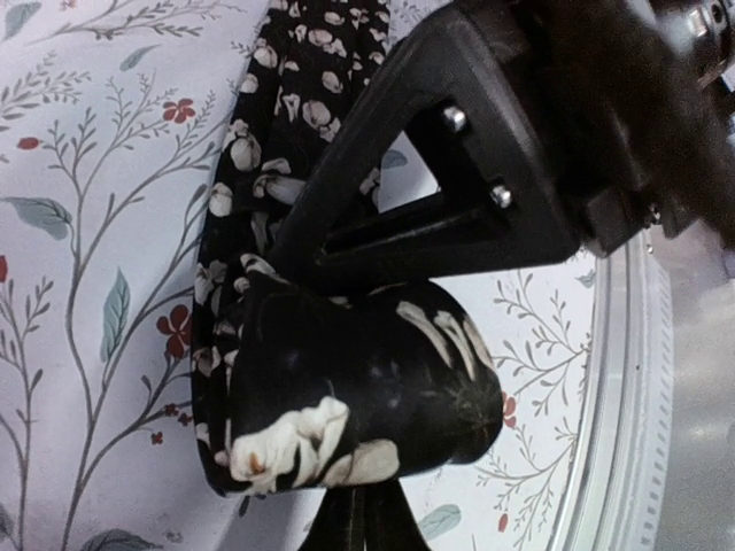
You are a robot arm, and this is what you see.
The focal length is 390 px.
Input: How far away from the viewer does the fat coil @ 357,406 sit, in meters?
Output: I'd estimate 0.06 m.
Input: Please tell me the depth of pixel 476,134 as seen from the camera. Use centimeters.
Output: Close to 8 cm.
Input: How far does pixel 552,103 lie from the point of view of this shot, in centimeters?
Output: That's 7 cm.
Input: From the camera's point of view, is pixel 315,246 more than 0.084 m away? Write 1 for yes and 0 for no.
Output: 1
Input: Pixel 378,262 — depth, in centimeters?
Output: It's roughly 10 cm from the lens.
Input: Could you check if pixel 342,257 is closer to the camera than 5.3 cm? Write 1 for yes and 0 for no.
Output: 0
